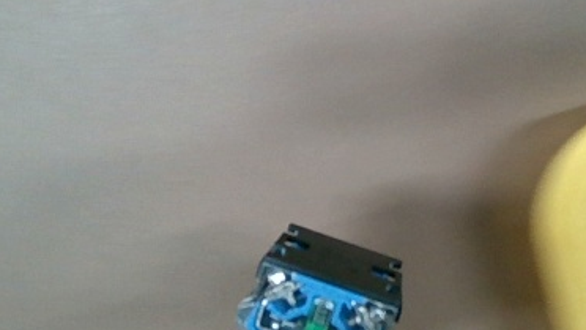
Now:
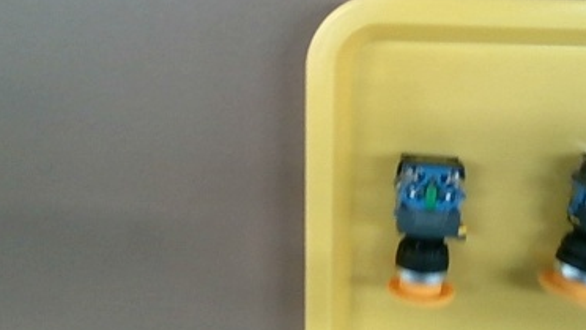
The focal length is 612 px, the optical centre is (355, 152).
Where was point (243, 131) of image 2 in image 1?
out of view
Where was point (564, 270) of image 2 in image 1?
out of view
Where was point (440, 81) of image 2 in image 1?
out of view
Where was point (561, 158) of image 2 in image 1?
out of view
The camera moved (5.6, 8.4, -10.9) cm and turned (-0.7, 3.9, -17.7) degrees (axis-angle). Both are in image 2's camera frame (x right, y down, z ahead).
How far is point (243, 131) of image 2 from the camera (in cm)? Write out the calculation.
Match in image 1: out of view, so can't triangulate
Depth ~ 34.5 cm
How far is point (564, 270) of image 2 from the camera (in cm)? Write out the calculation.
Match in image 1: out of view, so can't triangulate
Depth ~ 33.0 cm
